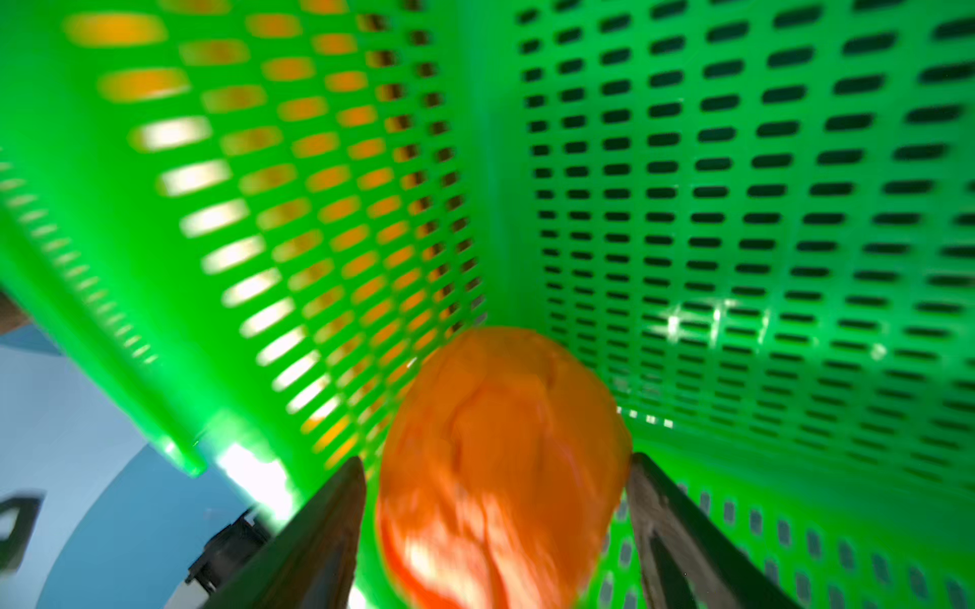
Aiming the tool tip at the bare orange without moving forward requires 0 cm right and 1 cm up.
